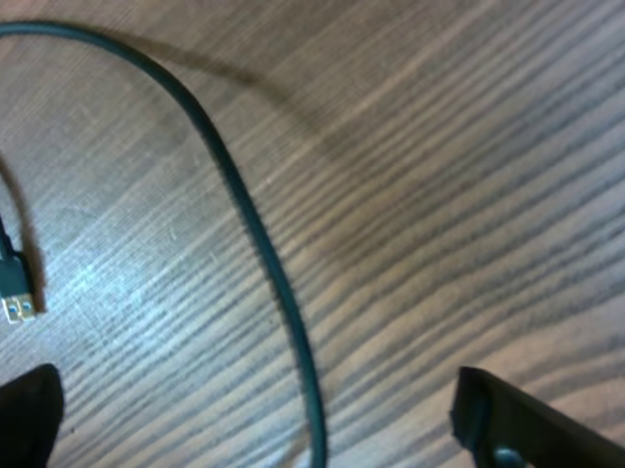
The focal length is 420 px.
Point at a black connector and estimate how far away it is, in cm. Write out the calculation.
Position in the image: (9, 267)
Edge pixels: (6, 257), (22, 320)
Apparent size = sqrt((22 - 6)^2 + (320 - 257)^2) = 65 px
Actual size ≈ 3.0 cm
Depth = focal length * actual size / apparent size = 420 * 3.0 / 65 = 19.4 cm
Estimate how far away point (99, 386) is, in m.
0.196
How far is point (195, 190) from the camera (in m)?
0.171
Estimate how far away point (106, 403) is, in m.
0.197
